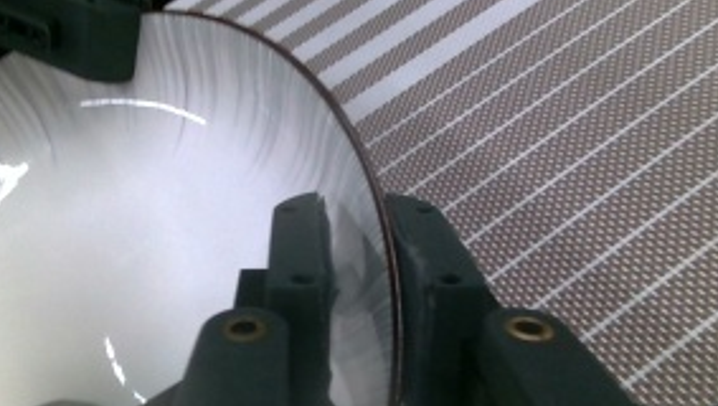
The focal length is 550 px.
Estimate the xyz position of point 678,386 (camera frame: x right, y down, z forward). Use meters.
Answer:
(0.069, 0.040, 0.126)

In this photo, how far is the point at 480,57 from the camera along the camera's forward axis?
201mm

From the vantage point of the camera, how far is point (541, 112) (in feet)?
0.59

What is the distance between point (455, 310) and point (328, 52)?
0.558 feet

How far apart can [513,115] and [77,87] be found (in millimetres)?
139

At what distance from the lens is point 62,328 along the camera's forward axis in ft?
0.55

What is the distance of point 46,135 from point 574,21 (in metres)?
0.18

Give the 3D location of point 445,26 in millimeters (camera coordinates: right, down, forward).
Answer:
(32, -68, 216)

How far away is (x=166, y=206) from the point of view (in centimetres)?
16.6

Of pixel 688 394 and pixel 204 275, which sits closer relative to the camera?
pixel 688 394

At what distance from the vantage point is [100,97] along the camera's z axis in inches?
6.54

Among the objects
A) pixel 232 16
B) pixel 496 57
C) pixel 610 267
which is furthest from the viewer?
pixel 232 16

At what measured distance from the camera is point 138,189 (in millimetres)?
170

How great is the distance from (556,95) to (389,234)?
11.7cm

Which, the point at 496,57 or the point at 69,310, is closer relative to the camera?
the point at 69,310

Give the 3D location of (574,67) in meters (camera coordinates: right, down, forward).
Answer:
(0.070, -0.044, 0.188)

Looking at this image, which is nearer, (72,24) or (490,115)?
(72,24)

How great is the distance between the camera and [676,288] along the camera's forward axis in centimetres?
13.9

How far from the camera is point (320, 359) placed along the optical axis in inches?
2.88

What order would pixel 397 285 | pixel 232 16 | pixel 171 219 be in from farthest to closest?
pixel 232 16 → pixel 171 219 → pixel 397 285

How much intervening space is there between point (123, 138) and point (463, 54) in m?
0.12

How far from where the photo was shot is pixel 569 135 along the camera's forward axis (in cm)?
17.2

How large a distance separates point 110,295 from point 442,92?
0.427 ft
